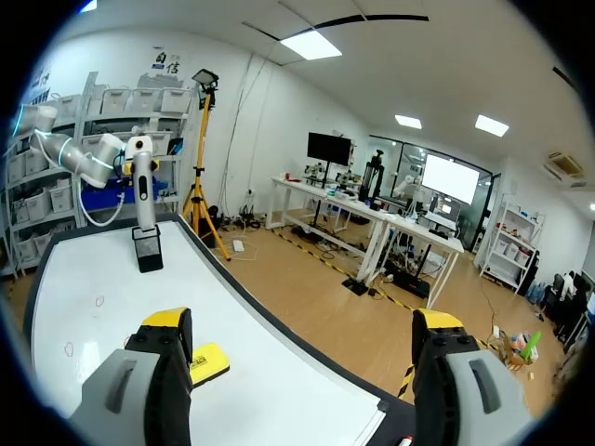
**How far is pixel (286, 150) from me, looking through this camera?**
129.5 inches.

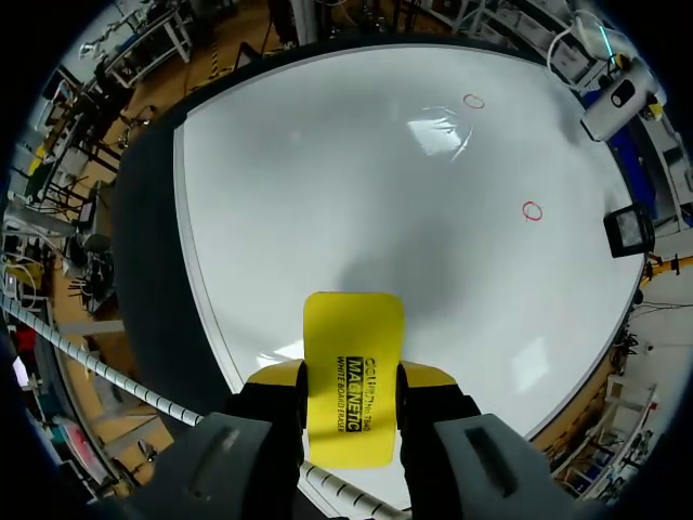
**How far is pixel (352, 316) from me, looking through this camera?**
4.0 inches.

